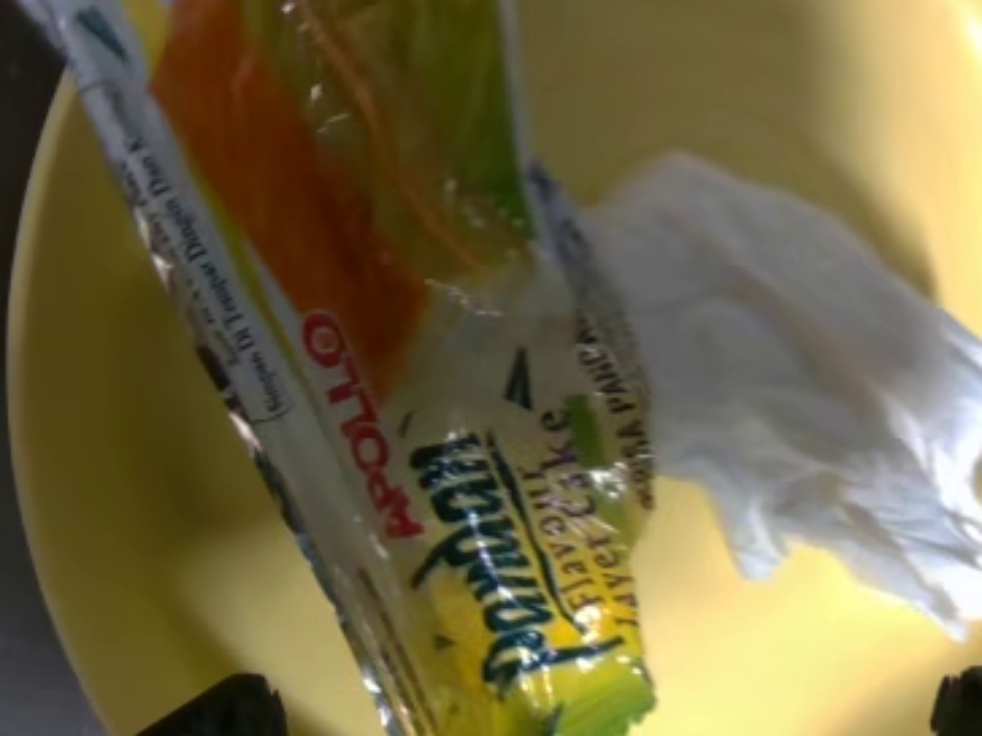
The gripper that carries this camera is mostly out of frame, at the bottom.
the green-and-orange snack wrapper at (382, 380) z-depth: 100 mm
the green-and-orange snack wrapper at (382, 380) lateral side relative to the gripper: Left
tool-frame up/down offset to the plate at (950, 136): 48 mm up
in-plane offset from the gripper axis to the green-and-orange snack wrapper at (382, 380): 24 mm to the left / 31 mm up
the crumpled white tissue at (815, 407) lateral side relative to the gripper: Right
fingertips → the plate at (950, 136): 116 mm
